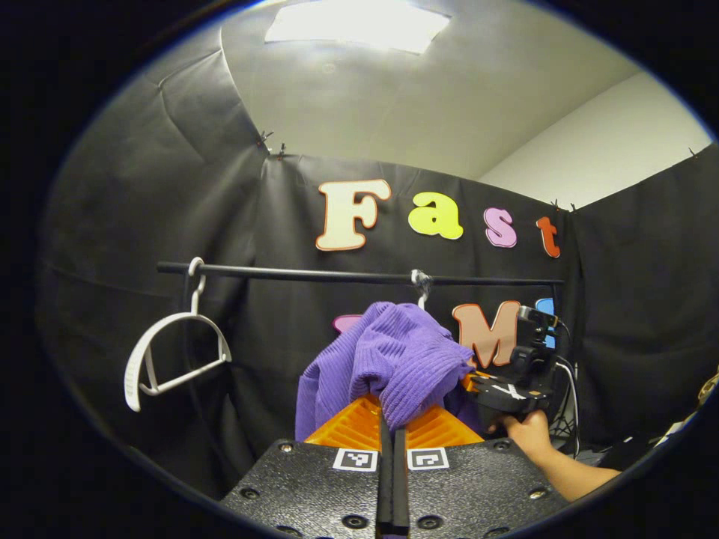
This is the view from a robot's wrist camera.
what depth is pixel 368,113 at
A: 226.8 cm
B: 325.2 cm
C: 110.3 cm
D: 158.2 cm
D
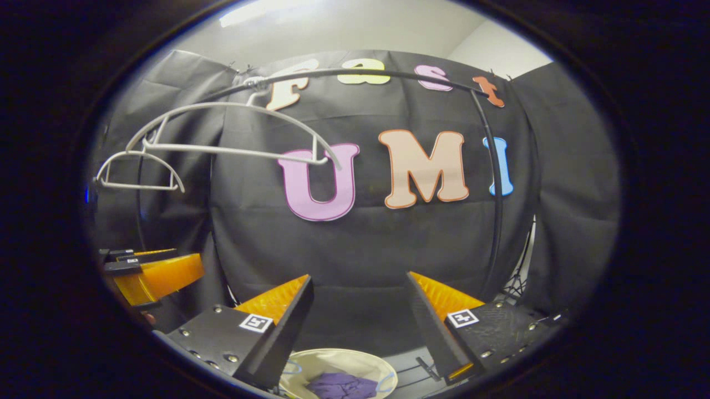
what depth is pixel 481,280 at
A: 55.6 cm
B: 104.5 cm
A
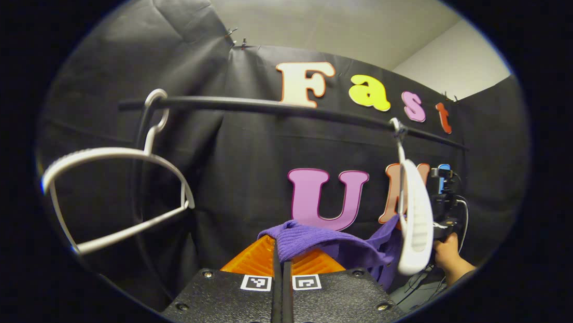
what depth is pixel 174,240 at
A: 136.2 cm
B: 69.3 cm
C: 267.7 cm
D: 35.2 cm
D
